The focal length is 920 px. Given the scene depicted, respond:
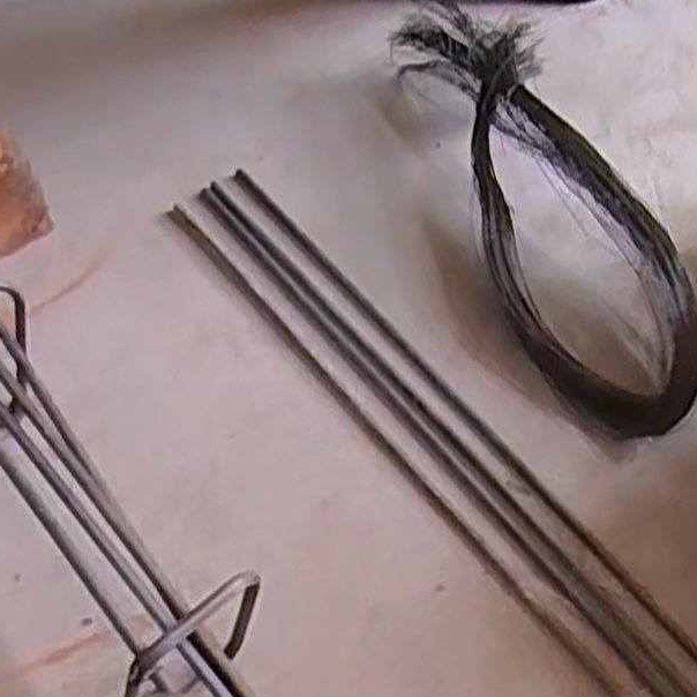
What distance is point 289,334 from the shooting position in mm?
756

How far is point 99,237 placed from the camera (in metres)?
0.78

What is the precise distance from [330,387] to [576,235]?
0.28 m

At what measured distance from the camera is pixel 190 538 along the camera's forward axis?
2.197 feet

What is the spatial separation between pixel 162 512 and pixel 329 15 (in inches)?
23.24

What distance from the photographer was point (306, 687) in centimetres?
62.4

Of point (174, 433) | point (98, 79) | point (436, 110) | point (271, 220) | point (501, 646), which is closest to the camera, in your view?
point (501, 646)

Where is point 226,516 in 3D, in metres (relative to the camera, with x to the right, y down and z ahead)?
(-0.087, 0.120, 0.681)

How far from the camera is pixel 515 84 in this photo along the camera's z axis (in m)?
0.80

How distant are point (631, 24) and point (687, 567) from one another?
631 millimetres

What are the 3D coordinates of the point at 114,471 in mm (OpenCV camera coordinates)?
(-169, 89, 692)

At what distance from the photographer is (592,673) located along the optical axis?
623mm

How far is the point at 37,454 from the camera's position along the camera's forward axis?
0.57 meters

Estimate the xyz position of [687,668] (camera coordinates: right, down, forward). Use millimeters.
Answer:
(229, 216, 627)

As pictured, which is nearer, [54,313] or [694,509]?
[694,509]

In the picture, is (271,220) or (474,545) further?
(271,220)

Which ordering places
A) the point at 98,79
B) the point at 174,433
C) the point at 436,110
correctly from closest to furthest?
the point at 174,433 < the point at 436,110 < the point at 98,79

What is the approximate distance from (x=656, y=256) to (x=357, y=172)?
29.9 centimetres

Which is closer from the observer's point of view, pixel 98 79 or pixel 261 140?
pixel 261 140

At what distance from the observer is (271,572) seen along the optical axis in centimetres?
66.0

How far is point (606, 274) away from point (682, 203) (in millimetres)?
123

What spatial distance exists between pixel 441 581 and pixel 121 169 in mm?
456

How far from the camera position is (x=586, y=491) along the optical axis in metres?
0.70
